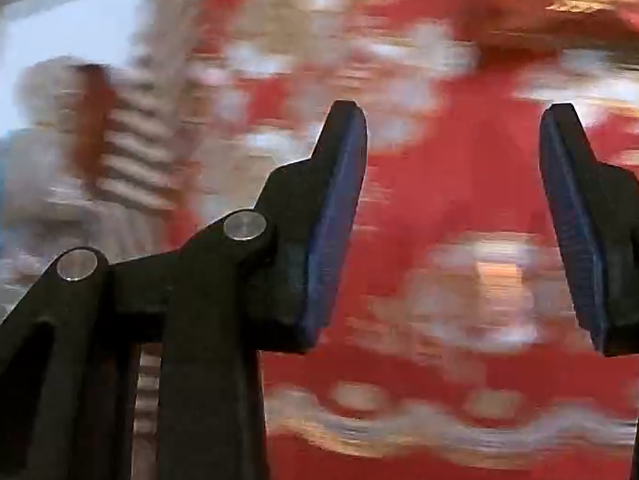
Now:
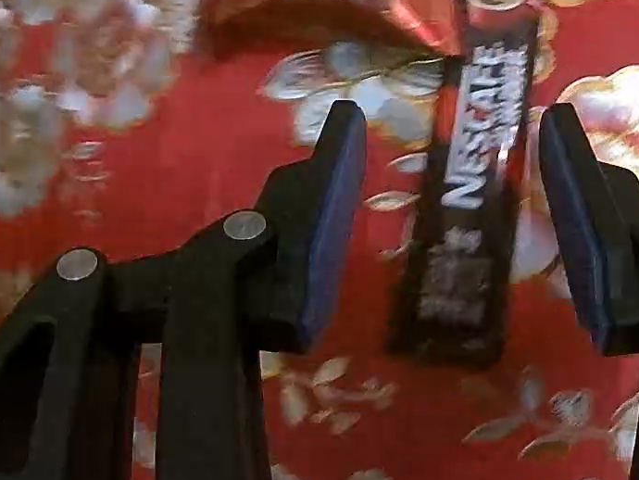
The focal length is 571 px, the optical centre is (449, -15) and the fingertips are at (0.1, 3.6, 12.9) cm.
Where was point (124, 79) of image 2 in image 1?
[386, 109]
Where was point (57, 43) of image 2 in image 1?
[295, 89]
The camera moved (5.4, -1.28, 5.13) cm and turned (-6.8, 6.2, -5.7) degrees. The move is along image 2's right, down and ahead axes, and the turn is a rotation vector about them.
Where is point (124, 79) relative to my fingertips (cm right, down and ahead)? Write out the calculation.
Match in image 1: (386, 109)
Lens distortion: too large to triangulate
Depth by eye ≈ 16.3 cm
Right of the camera ≈ -10.6 cm
Down from the camera ≈ 3.1 cm
Offset = (right, down, depth) − fingertips = (-10.6, 3.1, 16.3) − (0.1, 3.6, 12.9) = (-10.7, -0.5, 3.4) cm
Between the fingers? no
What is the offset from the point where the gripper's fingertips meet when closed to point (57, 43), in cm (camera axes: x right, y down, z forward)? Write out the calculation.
Match in image 1: (295, 89)
Lens distortion: too large to triangulate
Depth by eye ≈ 17.6 cm
Right of the camera ≈ -14.6 cm
Down from the camera ≈ 2.1 cm
Offset = (right, down, depth) − fingertips = (-14.6, 2.1, 17.6) − (0.1, 3.6, 12.9) = (-14.7, -1.5, 4.7) cm
Between the fingers? no
